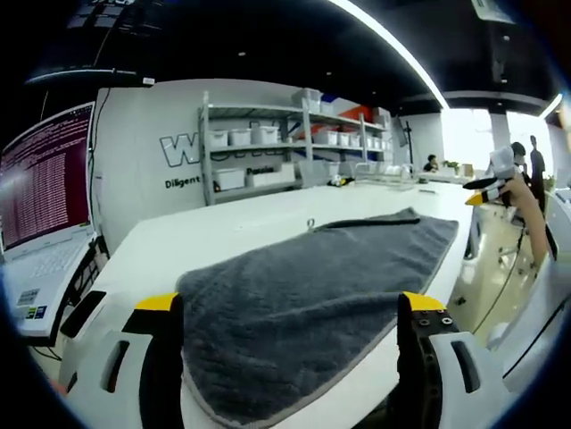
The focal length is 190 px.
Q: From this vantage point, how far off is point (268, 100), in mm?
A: roughly 2909 mm
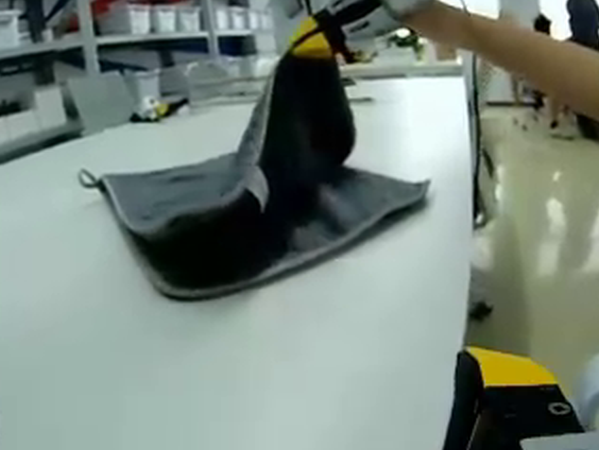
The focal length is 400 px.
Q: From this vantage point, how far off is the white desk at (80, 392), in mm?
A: roughly 197 mm
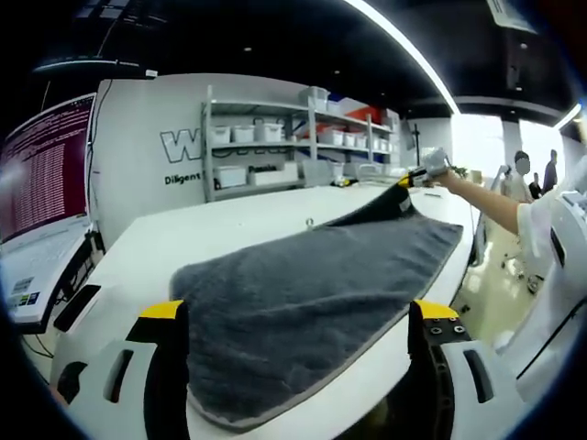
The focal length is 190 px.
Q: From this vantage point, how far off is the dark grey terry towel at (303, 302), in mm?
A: roughly 232 mm
